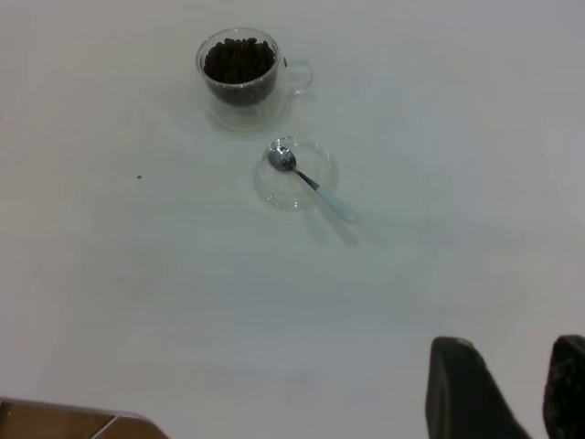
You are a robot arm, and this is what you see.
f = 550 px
Query: Verify: pixel (473, 115) has smaller depth from the camera than pixel (441, 418). Reply YES or NO.
Result: NO
Query: Verify: pixel (111, 24) has smaller depth from the camera than pixel (75, 137). Reply YES or NO.
Result: NO
Query: Estimate depth: pixel (293, 71).
Result: about 640 mm
